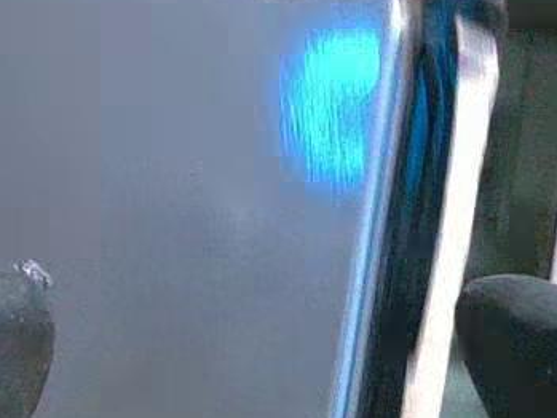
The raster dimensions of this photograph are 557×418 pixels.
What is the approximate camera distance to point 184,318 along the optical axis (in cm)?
19.5

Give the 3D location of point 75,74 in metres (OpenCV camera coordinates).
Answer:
(-0.061, -0.040, 0.190)

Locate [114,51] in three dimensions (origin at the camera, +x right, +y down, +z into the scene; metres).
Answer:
(-0.049, -0.047, 0.192)

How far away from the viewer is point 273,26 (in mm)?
199

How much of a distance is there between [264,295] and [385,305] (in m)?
0.04

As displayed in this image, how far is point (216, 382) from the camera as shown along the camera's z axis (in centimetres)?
19.6

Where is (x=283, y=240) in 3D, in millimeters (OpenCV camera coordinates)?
(1, 10, 199)

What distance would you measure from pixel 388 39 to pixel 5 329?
0.16 metres

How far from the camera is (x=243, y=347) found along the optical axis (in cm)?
19.8

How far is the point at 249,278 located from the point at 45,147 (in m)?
0.07

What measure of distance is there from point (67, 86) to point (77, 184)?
29 mm

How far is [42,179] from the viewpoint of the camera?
0.19 m

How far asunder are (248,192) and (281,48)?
0.04m

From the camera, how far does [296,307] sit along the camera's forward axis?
20.0cm

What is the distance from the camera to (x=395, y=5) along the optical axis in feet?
0.67

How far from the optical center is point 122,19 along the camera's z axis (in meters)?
0.19

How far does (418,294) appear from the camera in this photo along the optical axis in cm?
21.1
